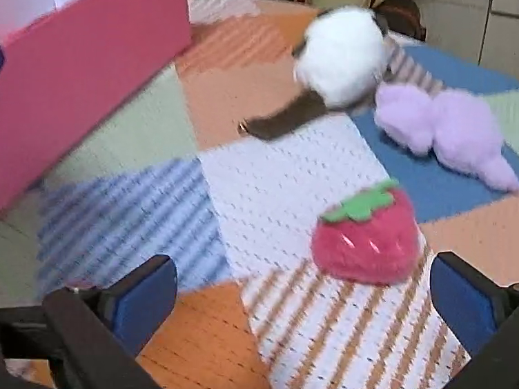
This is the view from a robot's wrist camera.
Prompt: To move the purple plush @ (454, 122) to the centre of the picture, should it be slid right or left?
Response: left

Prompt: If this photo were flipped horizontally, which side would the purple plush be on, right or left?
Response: left

